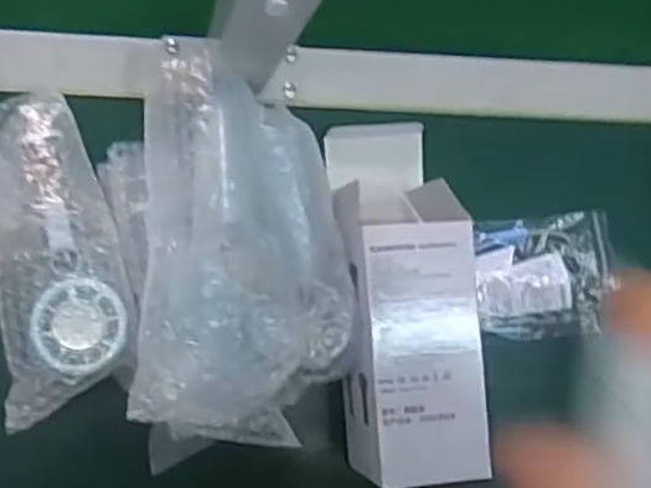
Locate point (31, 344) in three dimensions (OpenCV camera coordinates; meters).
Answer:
(-0.174, 0.060, 0.438)

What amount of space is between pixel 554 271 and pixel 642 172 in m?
0.211

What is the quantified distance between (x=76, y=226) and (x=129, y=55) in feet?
0.457

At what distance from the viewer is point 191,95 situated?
0.440 meters

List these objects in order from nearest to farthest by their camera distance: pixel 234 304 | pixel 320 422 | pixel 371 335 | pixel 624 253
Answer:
1. pixel 234 304
2. pixel 371 335
3. pixel 320 422
4. pixel 624 253

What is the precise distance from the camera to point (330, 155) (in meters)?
0.542

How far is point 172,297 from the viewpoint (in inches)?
16.81

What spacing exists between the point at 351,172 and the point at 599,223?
186 millimetres

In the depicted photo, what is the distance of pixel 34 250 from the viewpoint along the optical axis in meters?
0.449

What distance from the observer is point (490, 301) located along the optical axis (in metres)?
0.554

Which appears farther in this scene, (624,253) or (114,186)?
(624,253)

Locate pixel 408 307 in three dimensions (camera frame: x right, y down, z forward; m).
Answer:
(0.050, 0.040, 0.482)

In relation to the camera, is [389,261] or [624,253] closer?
[389,261]

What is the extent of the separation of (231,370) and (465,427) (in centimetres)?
15.1

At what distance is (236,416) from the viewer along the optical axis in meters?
0.458

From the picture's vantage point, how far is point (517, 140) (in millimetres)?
834

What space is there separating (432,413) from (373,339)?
0.056 m

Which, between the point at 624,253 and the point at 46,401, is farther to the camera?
the point at 624,253

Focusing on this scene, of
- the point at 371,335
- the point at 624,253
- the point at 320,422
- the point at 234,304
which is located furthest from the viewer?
the point at 624,253

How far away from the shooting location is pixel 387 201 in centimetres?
55.3

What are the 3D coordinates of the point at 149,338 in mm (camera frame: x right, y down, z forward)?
(-99, 53, 420)

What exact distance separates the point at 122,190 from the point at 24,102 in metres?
0.085

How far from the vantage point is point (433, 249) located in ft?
1.575
